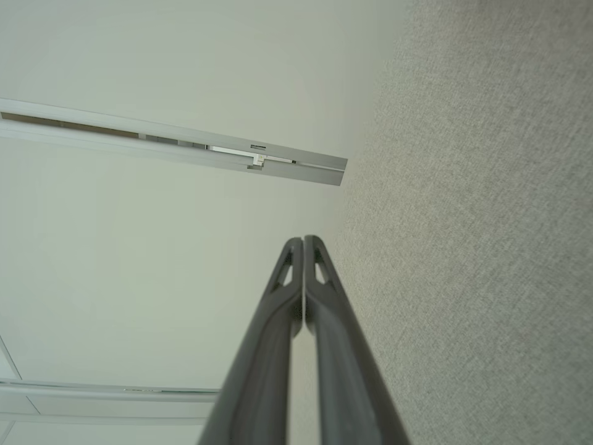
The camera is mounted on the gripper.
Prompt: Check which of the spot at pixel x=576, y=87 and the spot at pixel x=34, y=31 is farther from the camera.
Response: the spot at pixel x=34, y=31

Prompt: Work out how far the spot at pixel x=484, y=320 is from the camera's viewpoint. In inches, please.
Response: about 7 inches

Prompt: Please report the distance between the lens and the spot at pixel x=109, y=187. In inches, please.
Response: about 29 inches

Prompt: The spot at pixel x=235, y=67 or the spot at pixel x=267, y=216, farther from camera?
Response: the spot at pixel x=267, y=216

